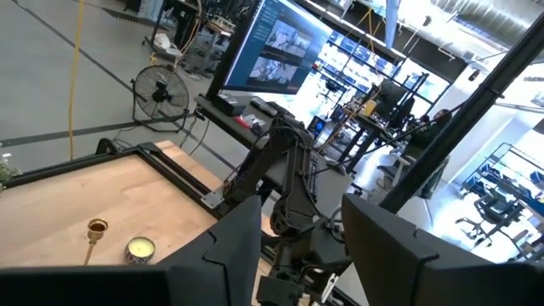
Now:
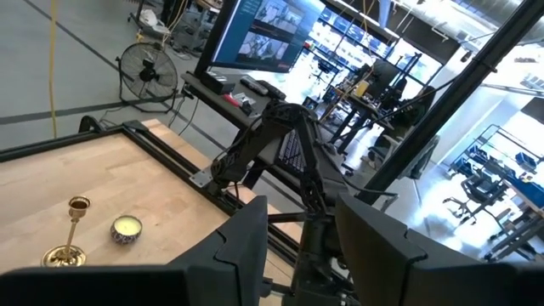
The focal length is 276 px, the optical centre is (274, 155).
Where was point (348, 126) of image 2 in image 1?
[356, 144]
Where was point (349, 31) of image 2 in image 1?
[356, 52]
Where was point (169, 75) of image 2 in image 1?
[181, 95]
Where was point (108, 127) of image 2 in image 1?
[124, 149]
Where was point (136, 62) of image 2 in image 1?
[149, 84]
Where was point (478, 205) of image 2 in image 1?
[493, 226]
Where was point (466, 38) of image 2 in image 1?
[473, 58]
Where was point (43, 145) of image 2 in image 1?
[63, 167]
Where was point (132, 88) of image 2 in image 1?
[144, 109]
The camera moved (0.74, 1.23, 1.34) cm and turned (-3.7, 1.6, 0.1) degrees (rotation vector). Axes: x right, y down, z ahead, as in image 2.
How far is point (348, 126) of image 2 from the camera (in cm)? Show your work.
Match in image 1: (356, 144)
Lens distortion: small
Without the rotation = (356, 144) rotated by (3.7, -1.6, -0.1) degrees = (348, 126)
Parallax in x = 348 - 348 = 0 px, too small to triangulate
Depth by eye: about 373.3 cm
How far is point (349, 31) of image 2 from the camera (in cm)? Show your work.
Match in image 1: (356, 52)
Lens distortion: small
Without the rotation = (356, 52) rotated by (3.7, -1.6, -0.1) degrees = (350, 32)
Parallax in x = 350 - 349 = 1 px, too small to triangulate
Depth by eye: about 488.5 cm
